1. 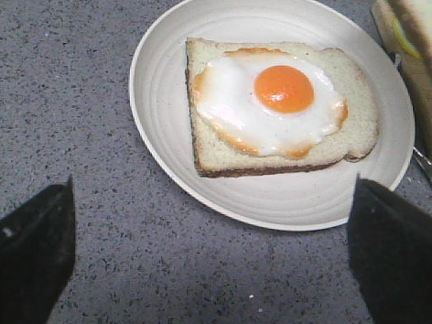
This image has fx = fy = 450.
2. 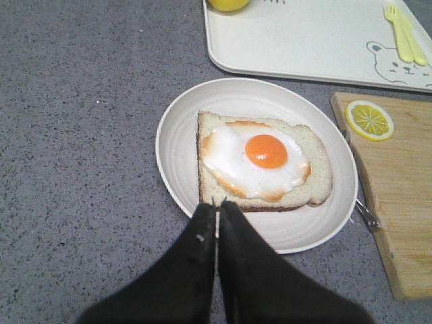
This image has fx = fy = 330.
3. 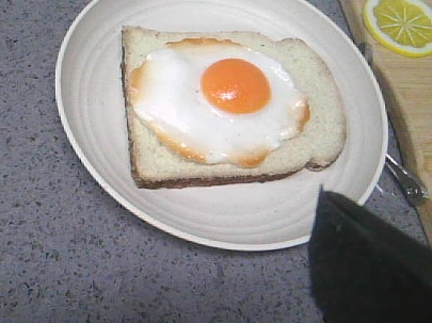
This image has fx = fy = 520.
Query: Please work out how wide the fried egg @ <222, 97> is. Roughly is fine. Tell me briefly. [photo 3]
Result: Maybe 0.09 m.
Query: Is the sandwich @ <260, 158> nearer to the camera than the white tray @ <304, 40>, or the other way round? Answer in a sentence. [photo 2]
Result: I'd say the sandwich.
